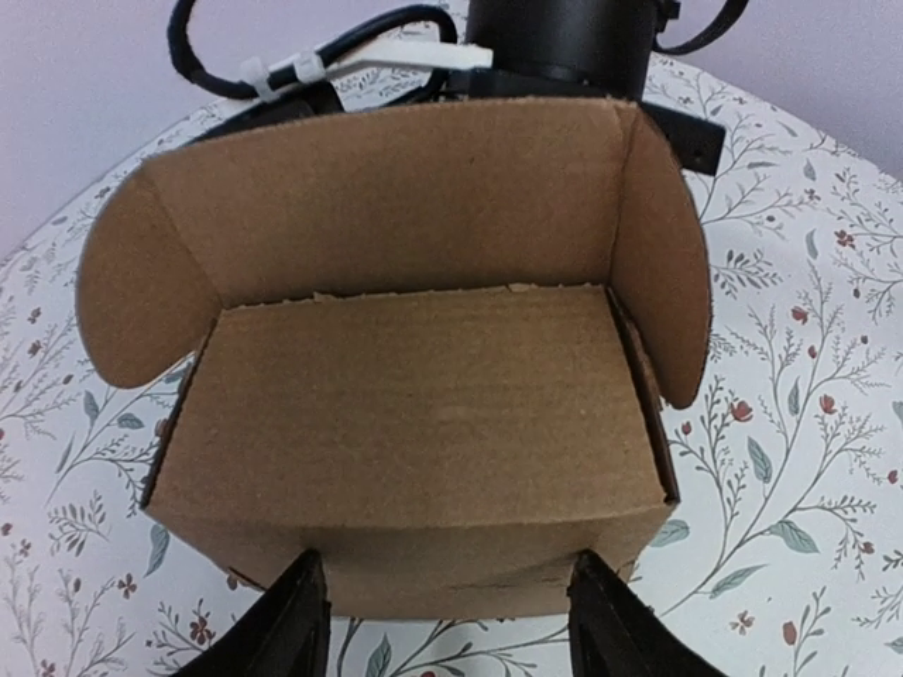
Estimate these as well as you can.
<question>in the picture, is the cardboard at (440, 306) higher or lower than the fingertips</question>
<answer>higher</answer>
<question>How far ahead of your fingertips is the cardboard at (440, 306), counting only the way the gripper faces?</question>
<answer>4.1 centimeters</answer>
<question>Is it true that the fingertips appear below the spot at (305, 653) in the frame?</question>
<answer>no</answer>
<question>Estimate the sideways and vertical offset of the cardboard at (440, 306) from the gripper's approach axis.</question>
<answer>left 0.2 centimeters and up 4.5 centimeters</answer>
